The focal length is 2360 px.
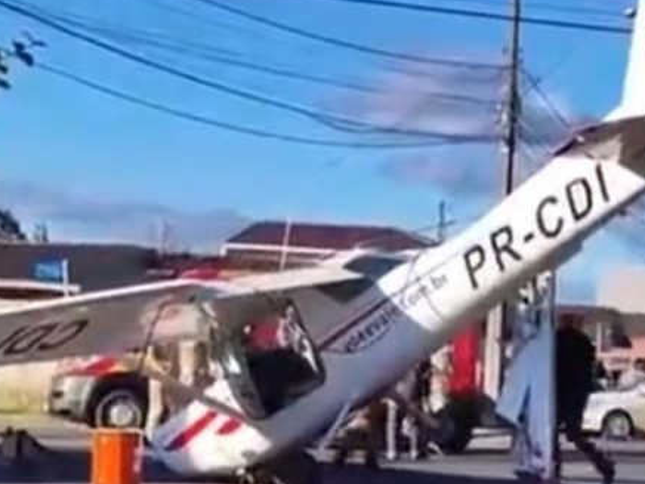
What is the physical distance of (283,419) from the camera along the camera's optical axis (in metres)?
20.0

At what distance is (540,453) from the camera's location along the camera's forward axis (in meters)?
20.8

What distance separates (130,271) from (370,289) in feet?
94.2

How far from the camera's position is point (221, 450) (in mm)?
20006

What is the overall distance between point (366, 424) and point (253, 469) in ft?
15.7

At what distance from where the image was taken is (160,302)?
19.7 m

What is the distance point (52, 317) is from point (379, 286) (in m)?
2.86

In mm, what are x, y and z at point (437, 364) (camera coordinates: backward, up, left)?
(-33317, -1729, -1613)

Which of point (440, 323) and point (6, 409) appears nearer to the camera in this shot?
point (440, 323)

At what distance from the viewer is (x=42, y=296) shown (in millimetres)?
47821

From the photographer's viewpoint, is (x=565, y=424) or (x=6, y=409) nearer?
(x=565, y=424)

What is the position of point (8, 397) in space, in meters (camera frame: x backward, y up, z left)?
(-44.68, -2.95, 5.97)

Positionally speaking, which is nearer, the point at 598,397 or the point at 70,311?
the point at 70,311

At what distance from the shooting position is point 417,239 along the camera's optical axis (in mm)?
27101

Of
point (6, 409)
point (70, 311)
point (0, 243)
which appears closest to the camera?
point (70, 311)

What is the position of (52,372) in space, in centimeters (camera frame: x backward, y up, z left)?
(-3659, -203, 420)

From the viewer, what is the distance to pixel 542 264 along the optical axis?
64.4ft

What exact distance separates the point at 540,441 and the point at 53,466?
5.49 meters

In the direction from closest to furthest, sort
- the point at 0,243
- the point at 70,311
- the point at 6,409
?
the point at 70,311 → the point at 6,409 → the point at 0,243

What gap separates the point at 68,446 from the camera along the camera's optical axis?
2829cm

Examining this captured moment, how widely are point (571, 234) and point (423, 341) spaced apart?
1634 millimetres

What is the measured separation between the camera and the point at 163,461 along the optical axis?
2080 cm

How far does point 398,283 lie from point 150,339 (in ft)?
7.40
